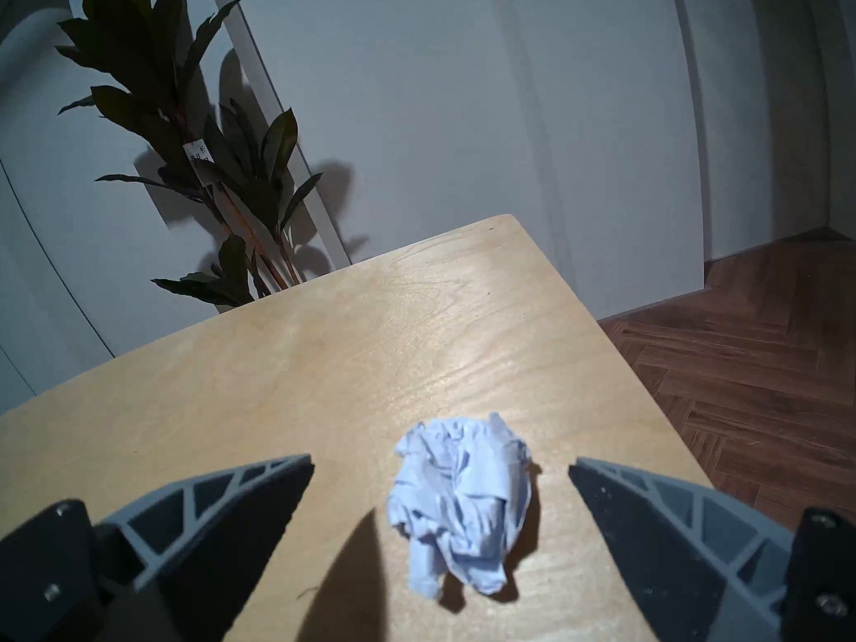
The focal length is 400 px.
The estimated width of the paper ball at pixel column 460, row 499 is 3.8 centimetres.
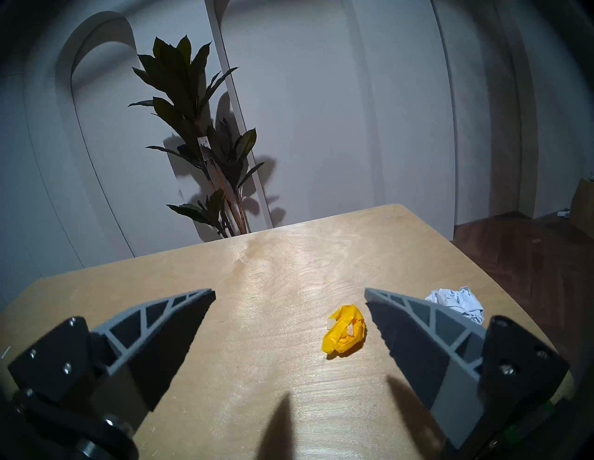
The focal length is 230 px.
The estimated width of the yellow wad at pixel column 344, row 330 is 4.5 centimetres.
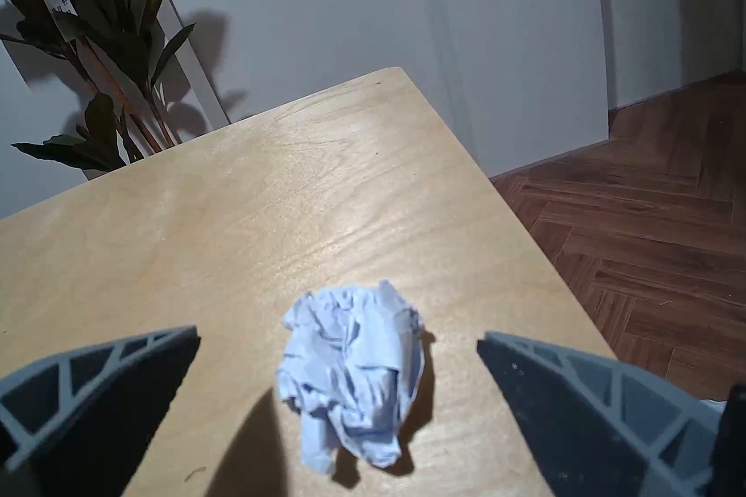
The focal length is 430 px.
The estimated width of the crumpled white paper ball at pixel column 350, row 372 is 3.9 centimetres.
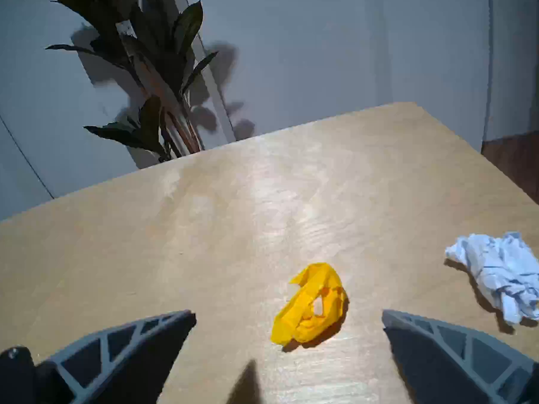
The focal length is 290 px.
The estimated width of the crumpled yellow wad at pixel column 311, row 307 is 3.1 centimetres.
